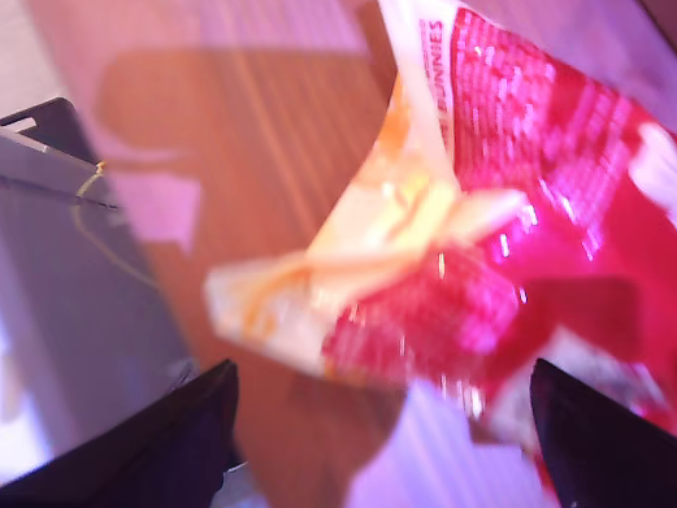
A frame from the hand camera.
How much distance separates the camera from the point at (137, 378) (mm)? 184mm
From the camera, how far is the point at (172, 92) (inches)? 7in
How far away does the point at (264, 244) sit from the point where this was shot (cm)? 18cm
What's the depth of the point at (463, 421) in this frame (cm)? 18cm
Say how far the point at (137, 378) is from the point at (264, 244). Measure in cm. 6cm
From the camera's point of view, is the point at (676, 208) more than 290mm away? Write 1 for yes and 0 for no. 0
